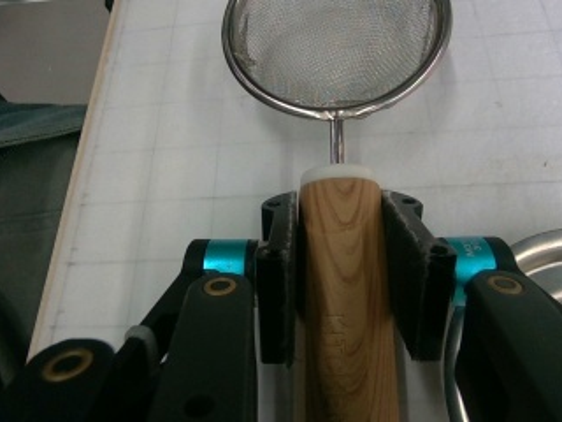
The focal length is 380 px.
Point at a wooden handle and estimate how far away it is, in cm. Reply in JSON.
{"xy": [352, 364], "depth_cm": 7.4}
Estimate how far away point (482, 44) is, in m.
0.14
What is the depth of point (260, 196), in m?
0.12
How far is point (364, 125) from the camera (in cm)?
12.9
